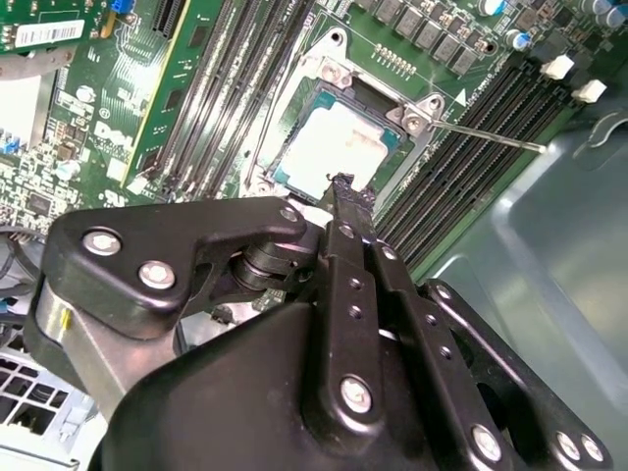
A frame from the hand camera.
1. the depth at the spot at pixel (345, 207)?
0.145 m
2. does the camera sit more than 0.1 m from the spot at pixel (380, 55)
Yes
3. the spot at pixel (611, 312) vs the spot at pixel (501, 151), which is further away
The spot at pixel (501, 151)
4. Distance of the spot at pixel (177, 165) from the lens?
0.204 m
5. Please verify whether the lens is less than 0.21 m from the spot at pixel (19, 45).
Yes
6. How distant is the spot at pixel (261, 321) from the spot at pixel (19, 45)?
0.121 m
